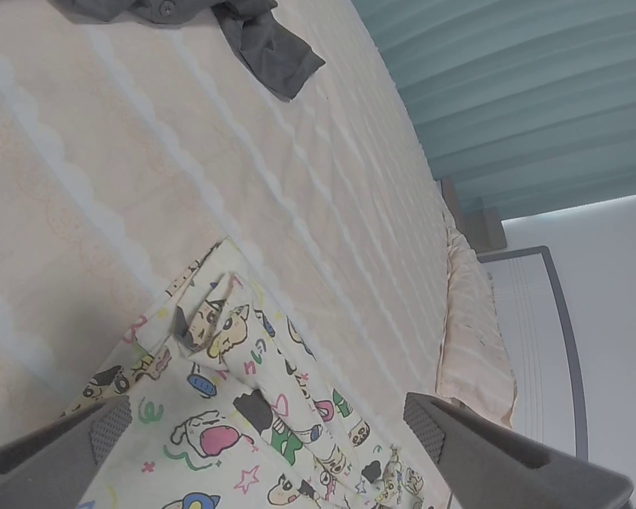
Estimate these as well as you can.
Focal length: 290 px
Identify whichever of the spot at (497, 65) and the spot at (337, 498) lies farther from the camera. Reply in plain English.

That would be the spot at (497, 65).

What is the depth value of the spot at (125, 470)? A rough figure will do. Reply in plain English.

The camera is 10cm from the spot at (125, 470).

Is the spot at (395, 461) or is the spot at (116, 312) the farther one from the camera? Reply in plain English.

Farther: the spot at (395, 461)

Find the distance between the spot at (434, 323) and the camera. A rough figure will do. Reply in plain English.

It's about 75cm away.

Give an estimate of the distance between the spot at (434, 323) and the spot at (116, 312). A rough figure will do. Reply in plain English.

Around 75cm.

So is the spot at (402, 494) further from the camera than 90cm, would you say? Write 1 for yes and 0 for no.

0

